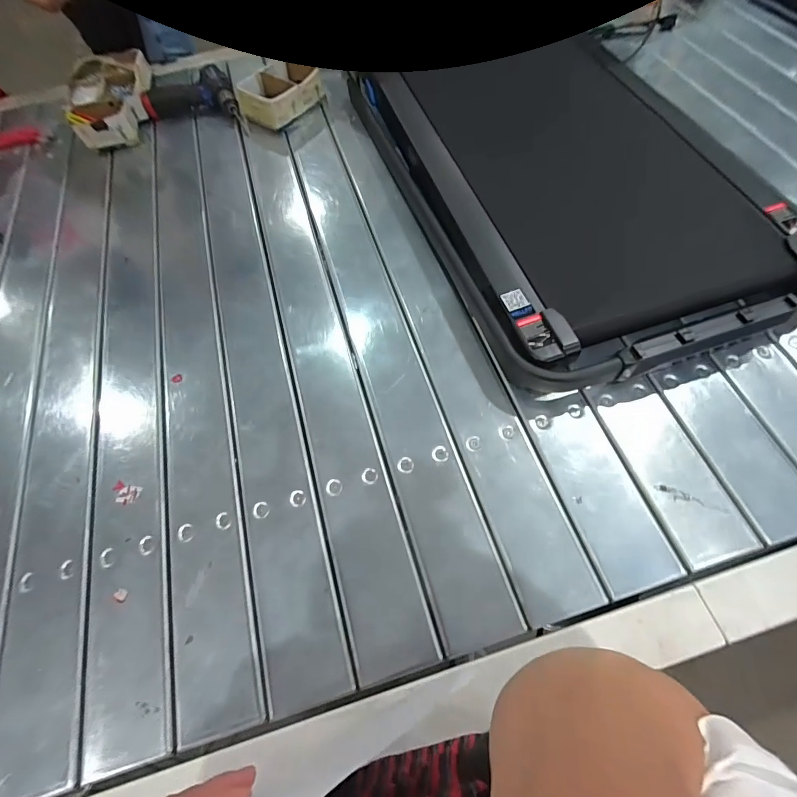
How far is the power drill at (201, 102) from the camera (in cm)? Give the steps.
Edges: (141, 102), (241, 113)
True size ≈ 24.0 cm
Size in pixels = √((241 - 141)² + (113 - 102)²) = 101 px
Focal length ≈ 420 px
Depth = focal length · true size / size in pixels = 420 · 24.0 / 101 = 99.8 cm
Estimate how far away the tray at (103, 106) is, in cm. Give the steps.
Edges: (109, 55), (109, 150)
True size ≈ 23.3 cm
Size in pixels = 150 - 55 = 95 px
Depth = focal length · true size / size in pixels = 420 · 23.3 / 95 = 103.0 cm
